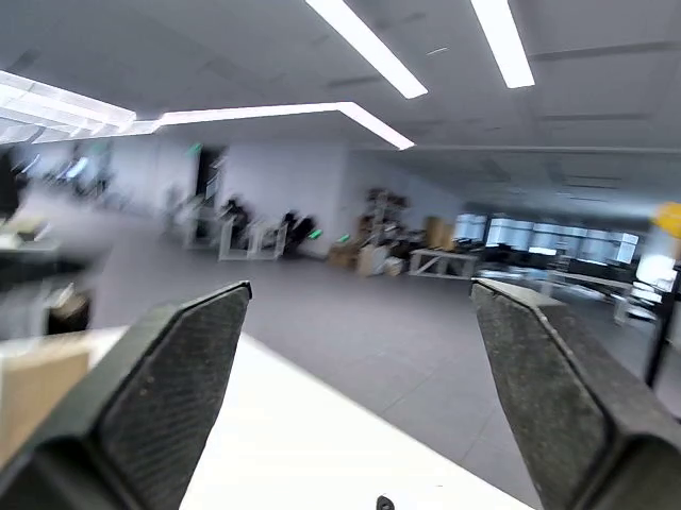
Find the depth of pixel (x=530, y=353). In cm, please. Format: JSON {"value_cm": 6.8}
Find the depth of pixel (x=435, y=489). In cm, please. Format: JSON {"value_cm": 40.5}
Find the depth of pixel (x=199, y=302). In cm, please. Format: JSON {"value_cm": 7.4}
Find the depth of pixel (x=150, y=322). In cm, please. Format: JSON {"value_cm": 6.7}
